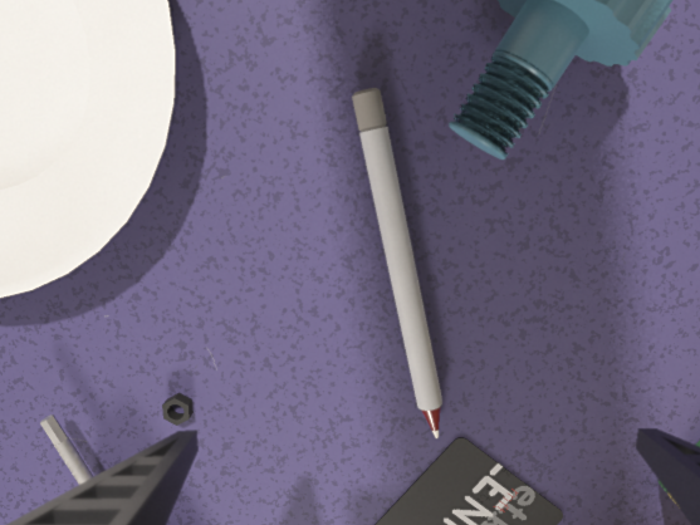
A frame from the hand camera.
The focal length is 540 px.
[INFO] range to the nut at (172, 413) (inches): 8.0
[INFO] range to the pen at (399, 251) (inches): 7.1
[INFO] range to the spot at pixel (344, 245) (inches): 7.4
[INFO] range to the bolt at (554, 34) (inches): 5.5
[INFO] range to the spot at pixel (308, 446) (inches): 8.2
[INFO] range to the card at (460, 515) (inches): 8.3
